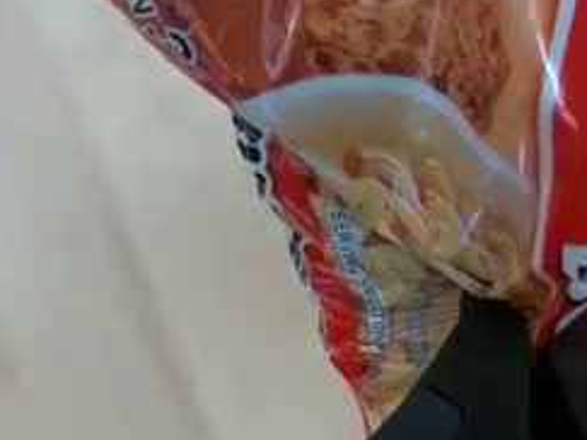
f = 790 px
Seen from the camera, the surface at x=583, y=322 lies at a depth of 3.4 inches.
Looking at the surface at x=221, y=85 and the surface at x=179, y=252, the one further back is the surface at x=179, y=252.
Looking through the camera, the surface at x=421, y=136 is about 3.3 inches away.
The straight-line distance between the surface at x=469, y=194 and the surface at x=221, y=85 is 1.2 inches.
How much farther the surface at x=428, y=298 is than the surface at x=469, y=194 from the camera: 0.8 inches.
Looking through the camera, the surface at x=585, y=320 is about 3.4 inches away.
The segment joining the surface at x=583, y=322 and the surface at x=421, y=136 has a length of 1.1 inches.
